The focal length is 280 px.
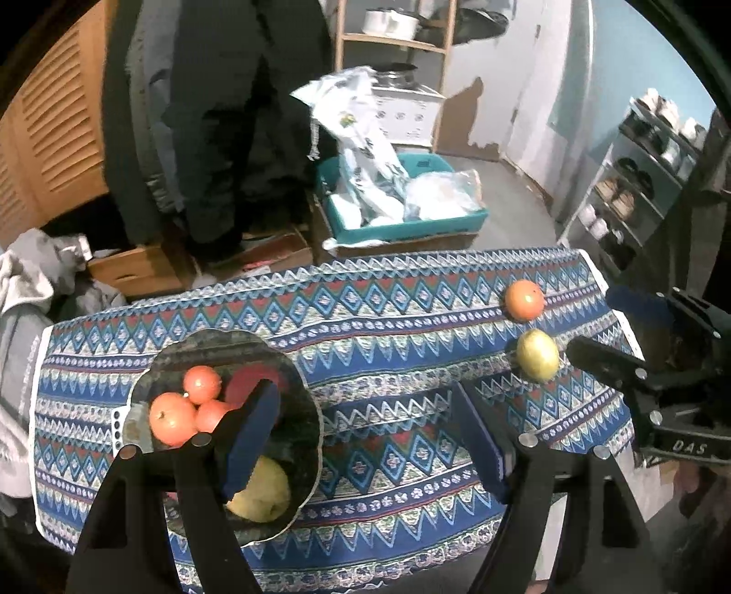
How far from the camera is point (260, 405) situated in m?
0.095

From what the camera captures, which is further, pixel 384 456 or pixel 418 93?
pixel 418 93

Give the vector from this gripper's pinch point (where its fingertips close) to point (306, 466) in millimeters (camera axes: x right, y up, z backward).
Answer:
(-53, -113, -98)

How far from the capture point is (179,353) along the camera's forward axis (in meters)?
0.280

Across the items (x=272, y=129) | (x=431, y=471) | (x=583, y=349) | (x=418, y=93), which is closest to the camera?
(x=583, y=349)

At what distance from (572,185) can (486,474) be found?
165.2cm

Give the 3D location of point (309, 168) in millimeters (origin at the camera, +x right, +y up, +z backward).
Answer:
(-114, 296, -535)

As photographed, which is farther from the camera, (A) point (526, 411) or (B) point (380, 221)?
(B) point (380, 221)

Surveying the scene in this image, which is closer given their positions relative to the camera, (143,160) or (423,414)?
(423,414)

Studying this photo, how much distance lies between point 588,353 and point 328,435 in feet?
0.809

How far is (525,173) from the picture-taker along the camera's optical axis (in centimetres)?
148.0

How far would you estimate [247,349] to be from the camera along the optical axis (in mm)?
295

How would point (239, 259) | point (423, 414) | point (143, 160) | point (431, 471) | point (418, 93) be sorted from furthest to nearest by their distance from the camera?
1. point (239, 259)
2. point (418, 93)
3. point (143, 160)
4. point (423, 414)
5. point (431, 471)

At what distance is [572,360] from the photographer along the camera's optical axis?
118 millimetres

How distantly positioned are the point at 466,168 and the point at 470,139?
245mm

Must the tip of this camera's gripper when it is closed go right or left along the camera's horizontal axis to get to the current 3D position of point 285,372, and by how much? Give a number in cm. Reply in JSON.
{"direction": "left", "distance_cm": 7.9}

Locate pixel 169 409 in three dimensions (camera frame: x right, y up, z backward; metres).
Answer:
(-0.206, -0.107, -0.231)

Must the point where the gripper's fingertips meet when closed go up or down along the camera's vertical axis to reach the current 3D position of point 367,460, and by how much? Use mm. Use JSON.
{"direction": "down", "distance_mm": 115}

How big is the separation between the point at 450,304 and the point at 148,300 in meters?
0.455

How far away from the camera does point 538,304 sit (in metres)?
0.363

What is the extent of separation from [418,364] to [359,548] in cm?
22.7

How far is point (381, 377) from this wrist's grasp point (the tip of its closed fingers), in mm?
183

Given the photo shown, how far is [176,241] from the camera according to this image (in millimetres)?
672

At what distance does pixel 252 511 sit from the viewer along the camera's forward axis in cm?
17.6

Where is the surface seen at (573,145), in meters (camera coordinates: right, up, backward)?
(1.095, 0.853, -0.966)

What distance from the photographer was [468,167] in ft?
4.860

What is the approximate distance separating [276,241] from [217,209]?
27.2 cm
